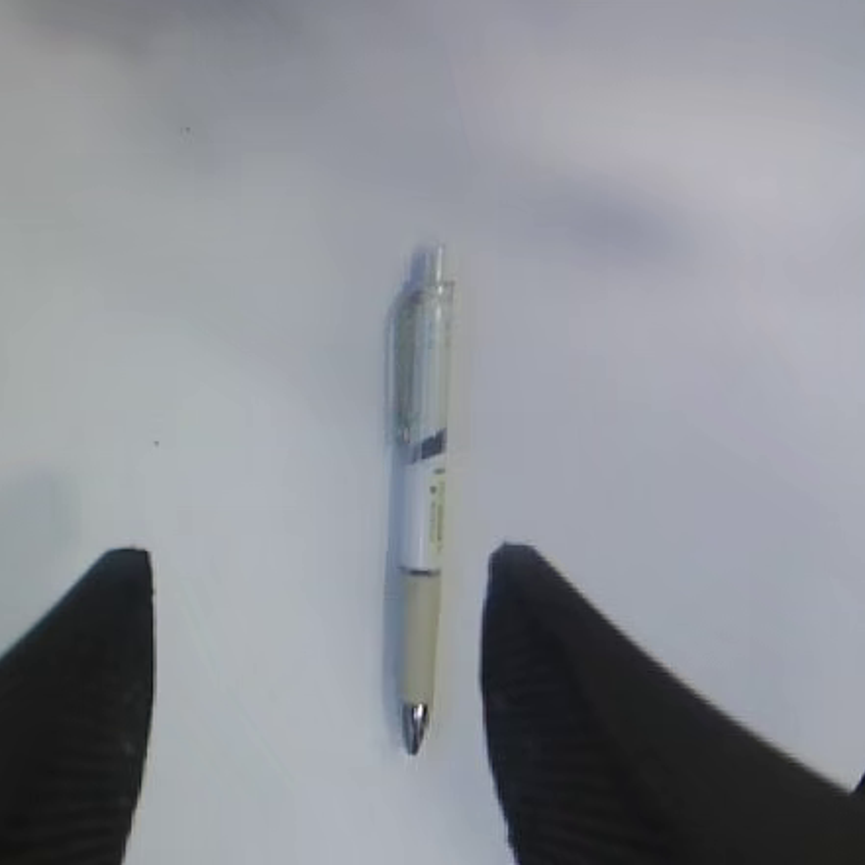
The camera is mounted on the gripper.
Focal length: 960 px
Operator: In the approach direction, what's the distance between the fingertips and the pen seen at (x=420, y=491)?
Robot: ~0.141 m.
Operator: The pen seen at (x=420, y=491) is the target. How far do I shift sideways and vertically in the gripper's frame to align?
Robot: 0.030 m right, 0.059 m down.
